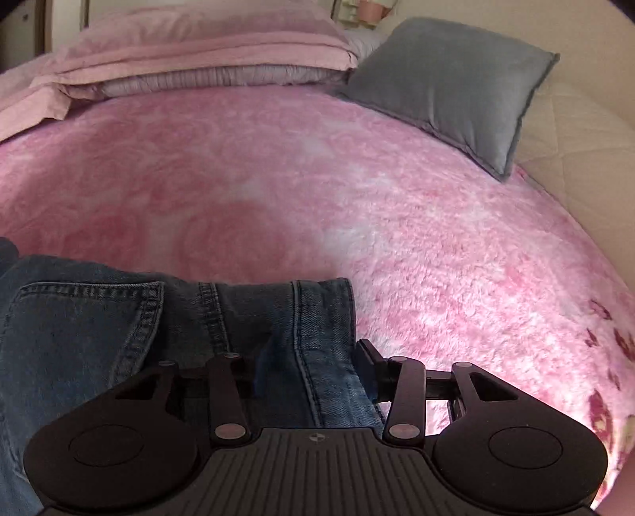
camera to pixel (x=492, y=301) distance pls
Report lengths in cm. No need to be exact.

21

Need depth of pixel (x=420, y=331) from the camera. Report lengths in cm. No need to be exact.

19

When you look at this picture and think about how far things are from the camera, which would you say is nearer, pixel (x=218, y=343) or pixel (x=465, y=326)?

pixel (x=218, y=343)

I'd like the distance from the camera to pixel (x=400, y=96). Report lengths in cm. No need to be exact.

50

Guess how far pixel (x=339, y=363) is from the lens. Report lengths in cm. No need to be exact.

14

